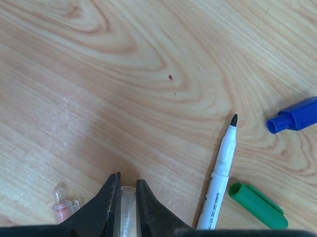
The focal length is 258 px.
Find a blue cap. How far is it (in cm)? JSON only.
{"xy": [300, 115], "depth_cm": 14.3}
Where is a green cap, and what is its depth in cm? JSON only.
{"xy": [257, 205], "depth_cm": 15.4}
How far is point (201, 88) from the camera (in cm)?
14.7
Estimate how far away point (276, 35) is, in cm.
14.6
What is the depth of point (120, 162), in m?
0.15
